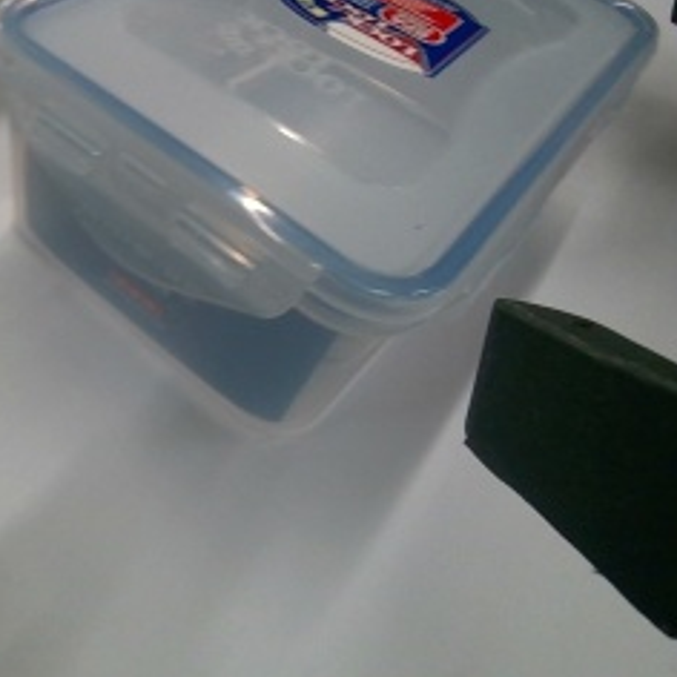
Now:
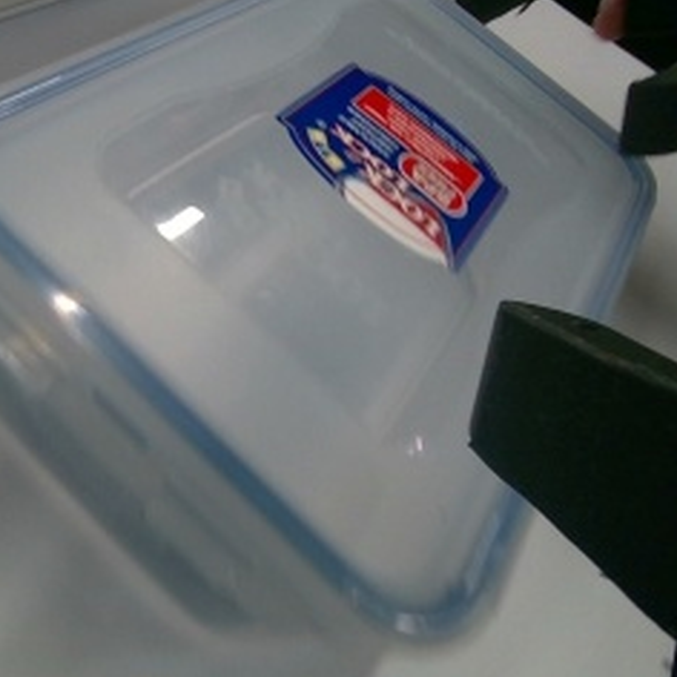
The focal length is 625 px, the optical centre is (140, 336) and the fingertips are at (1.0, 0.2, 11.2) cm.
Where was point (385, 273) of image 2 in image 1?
[366, 78]
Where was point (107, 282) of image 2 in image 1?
[135, 87]
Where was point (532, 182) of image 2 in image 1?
[516, 25]
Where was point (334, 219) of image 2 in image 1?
[318, 46]
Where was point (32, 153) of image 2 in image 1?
[75, 17]
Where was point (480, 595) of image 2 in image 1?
[458, 274]
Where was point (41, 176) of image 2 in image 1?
[82, 30]
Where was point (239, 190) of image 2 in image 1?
[235, 31]
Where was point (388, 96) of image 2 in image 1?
out of view
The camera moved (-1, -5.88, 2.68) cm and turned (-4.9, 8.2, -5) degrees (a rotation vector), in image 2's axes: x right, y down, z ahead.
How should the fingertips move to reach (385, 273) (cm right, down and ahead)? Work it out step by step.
Same point in image 1: (366, 78)
Lens distortion: small
Corrected for the turn = (366, 78) rotated by (4.9, -8.2, 5) degrees = (299, 43)
Shift in y = 43 - 273 = -230 px
Pixels from centre = 43 - 336 = -293 px
Depth = (focal length * move down - pixels from centre * move ahead) / shift = (625 * (-5.88) - (-293) * 2.68) / (-230) = (-3675 - (-785.24)) / (-230) = -2889.76 / (-230) = 12.6 cm
Right of the camera = (x - centre x) * depth / focal length = (385 - 140) * 12.6 / 625 = 4.9 cm
Down from the camera = (y - centre y) * depth / focal length = (273 - 336) * 12.6 / 625 = -1.3 cm
Offset = (right, down, depth) - fingertips = (4.9, -1.3, 12.6) - (1.0, 0.2, 11.2) = (3.9, -1.5, 1.4) cm
Would closing now pinch that exact spot? no
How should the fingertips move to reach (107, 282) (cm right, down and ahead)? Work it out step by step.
Same point in image 1: (135, 87)
Lens distortion: small
Corrected for the turn = (135, 87) rotated by (4.9, -8.2, 5) degrees = (68, 17)
Shift in y = 17 - 282 = -265 px
Pixels from centre = 17 - 336 = -319 px
Depth = (focal length * move down - pixels from centre * move ahead) / shift = (625 * (-5.88) - (-319) * 2.68) / (-265) = (-3675 - (-854.92)) / (-265) = -2820.08 / (-265) = 10.6 cm
Right of the camera = (x - centre x) * depth / focal length = (107 - 140) * 10.6 / 625 = -0.6 cm
Down from the camera = (y - centre y) * depth / focal length = (282 - 336) * 10.6 / 625 = -0.9 cm
Offset = (right, down, depth) - fingertips = (-0.6, -0.9, 10.6) - (1.0, 0.2, 11.2) = (-1.6, -1.1, -0.6) cm
Would closing now pinch that exact spot? maybe
